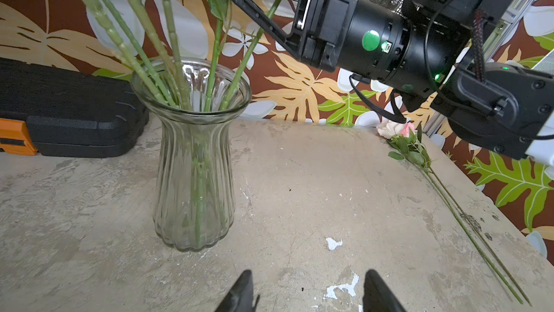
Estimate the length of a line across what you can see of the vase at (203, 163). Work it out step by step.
True size ~ 22.2 cm
Edges: (186, 59), (216, 242)
Apparent size = sqrt((216 - 186)**2 + (242 - 59)**2) = 185 px
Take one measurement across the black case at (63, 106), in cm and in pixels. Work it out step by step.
True size ~ 14.0 cm
Edges: (55, 155), (70, 70)
Apparent size = sqrt((70 - 55)**2 + (155 - 70)**2) = 86 px
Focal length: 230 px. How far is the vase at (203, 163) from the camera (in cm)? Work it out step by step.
Distance from the camera = focal length * true size / apparent size = 230 * 22.2 / 185 = 27.6 cm
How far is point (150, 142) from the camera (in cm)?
41.4
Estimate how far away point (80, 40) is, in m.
0.40
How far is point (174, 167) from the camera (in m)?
0.23
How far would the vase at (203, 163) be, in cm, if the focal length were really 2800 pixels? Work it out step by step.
Distance from the camera = focal length * true size / apparent size = 2800 * 22.2 / 185 = 336.0 cm
